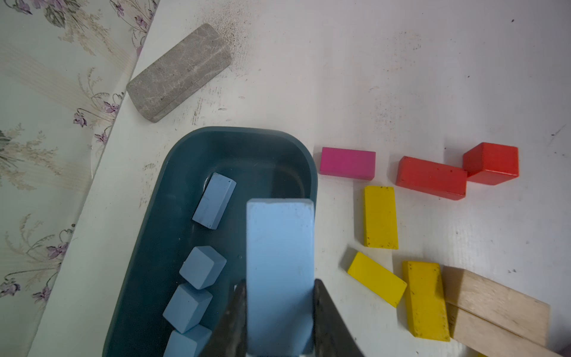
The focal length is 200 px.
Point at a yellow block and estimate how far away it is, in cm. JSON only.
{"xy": [385, 284], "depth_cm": 19.2}
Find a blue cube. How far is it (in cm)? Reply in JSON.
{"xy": [205, 263], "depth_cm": 21.0}
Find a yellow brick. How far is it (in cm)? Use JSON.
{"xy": [381, 236], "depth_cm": 20.2}
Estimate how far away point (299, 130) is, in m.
0.268
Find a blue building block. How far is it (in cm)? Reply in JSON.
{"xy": [280, 277], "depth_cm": 8.2}
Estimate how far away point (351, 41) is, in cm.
29.3
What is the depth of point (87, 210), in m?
0.299
